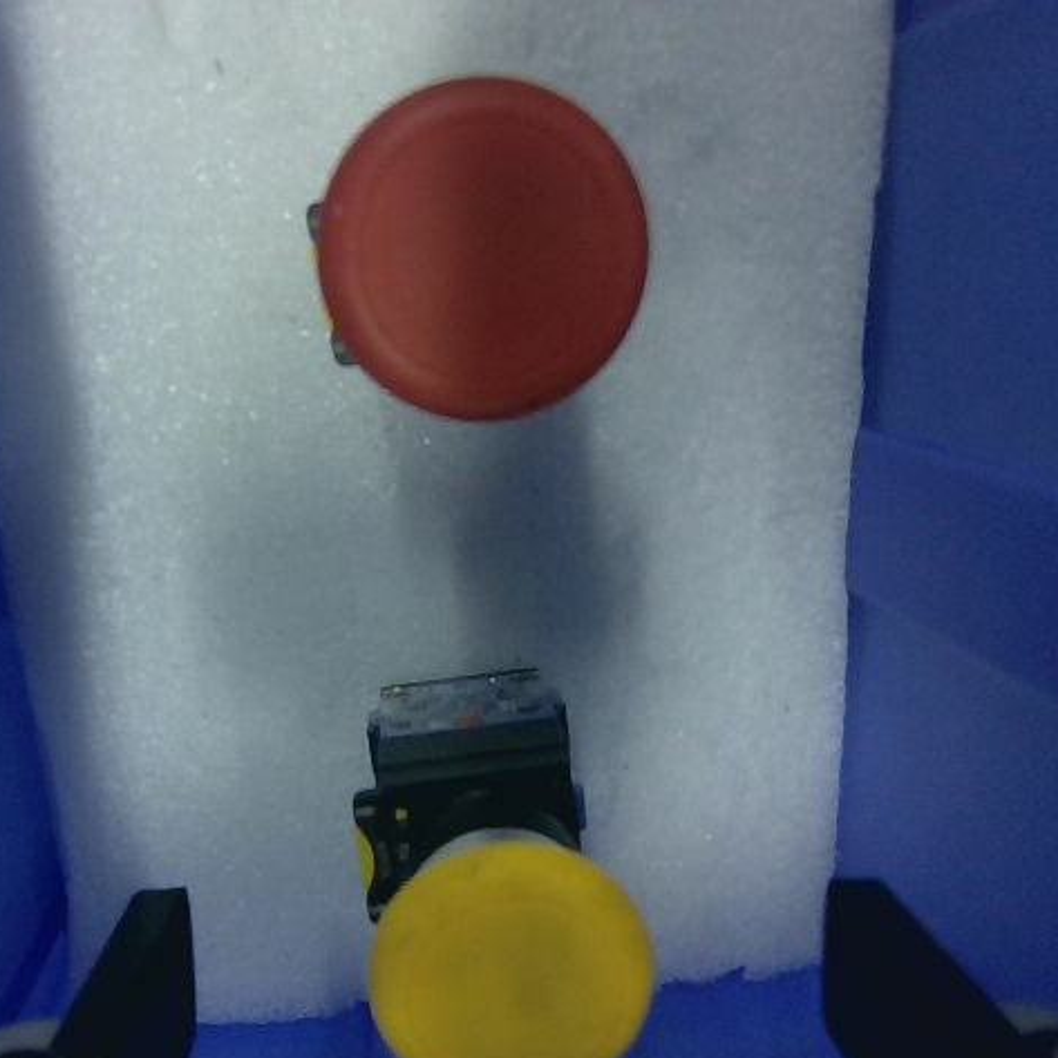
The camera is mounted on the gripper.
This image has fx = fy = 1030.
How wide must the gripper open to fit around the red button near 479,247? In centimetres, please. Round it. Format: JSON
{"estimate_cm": 4}
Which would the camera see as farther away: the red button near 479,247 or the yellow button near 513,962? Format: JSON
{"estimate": "yellow button"}
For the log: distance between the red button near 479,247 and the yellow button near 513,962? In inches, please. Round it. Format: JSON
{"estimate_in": 4}
